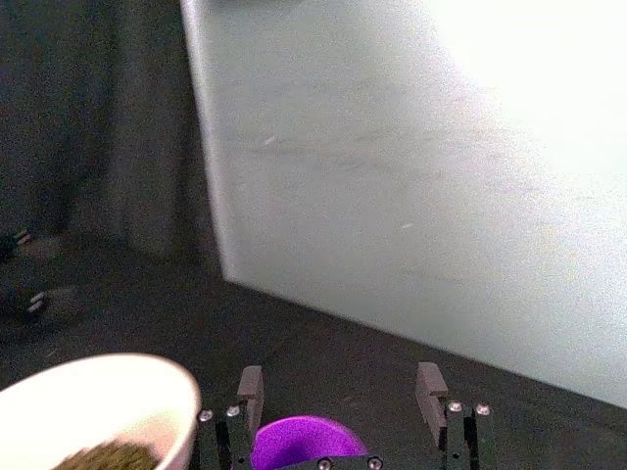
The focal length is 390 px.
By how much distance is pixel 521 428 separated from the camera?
313 mm

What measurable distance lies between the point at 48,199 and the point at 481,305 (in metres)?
0.873

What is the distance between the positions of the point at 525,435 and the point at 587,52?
19.61 inches

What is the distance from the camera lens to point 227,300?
0.520m

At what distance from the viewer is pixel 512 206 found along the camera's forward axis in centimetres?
61.2

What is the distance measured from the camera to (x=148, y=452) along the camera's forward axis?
271 millimetres

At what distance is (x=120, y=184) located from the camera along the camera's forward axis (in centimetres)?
86.4

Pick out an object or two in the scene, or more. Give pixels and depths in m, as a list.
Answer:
- cup (299,444): 0.211 m

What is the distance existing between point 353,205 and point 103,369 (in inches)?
22.42

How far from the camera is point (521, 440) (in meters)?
0.302

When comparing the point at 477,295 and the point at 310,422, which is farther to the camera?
the point at 477,295

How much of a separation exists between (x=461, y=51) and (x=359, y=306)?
51.5 cm

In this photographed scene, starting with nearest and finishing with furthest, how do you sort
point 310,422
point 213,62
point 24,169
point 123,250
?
point 310,422 → point 123,250 → point 24,169 → point 213,62

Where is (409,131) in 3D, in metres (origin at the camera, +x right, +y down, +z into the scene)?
(0.168, -0.182, 0.672)

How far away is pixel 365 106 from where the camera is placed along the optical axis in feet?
2.304

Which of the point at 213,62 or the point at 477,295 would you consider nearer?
the point at 477,295

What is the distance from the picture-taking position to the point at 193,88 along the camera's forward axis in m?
0.815

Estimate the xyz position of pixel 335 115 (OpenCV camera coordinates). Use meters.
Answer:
(0.044, -0.231, 0.739)
